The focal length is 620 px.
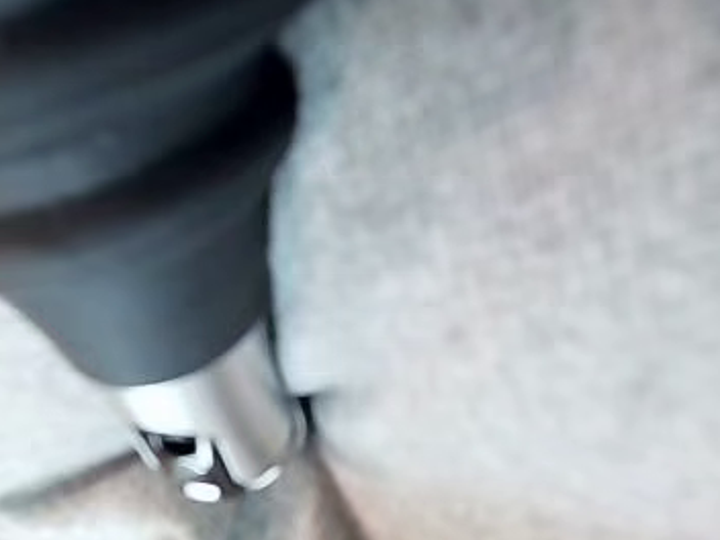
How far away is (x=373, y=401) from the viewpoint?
77 millimetres

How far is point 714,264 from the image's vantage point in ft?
0.203

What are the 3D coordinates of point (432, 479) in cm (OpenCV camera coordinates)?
(0.9, 2.6, 7.8)

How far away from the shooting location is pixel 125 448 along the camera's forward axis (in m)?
0.089

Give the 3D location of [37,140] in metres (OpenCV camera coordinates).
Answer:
(-0.027, -0.011, 0.048)

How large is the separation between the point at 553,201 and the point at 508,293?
0.011 metres

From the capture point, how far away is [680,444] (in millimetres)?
67

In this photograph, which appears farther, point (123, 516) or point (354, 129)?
point (123, 516)

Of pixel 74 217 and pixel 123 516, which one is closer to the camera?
pixel 74 217

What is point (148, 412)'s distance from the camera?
0.238 ft

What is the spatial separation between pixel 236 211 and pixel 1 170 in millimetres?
22

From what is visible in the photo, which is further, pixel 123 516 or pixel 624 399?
pixel 123 516

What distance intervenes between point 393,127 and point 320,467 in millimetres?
51

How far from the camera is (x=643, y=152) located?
0.196 ft

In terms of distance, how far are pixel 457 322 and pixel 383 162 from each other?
2.0 centimetres

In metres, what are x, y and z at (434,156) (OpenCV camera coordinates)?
(0.008, -0.012, 0.066)

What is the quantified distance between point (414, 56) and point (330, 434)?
50mm

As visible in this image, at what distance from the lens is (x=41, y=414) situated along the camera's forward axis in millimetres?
84

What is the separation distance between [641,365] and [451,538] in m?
0.032

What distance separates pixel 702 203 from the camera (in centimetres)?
6.0

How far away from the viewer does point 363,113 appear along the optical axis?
6.5cm
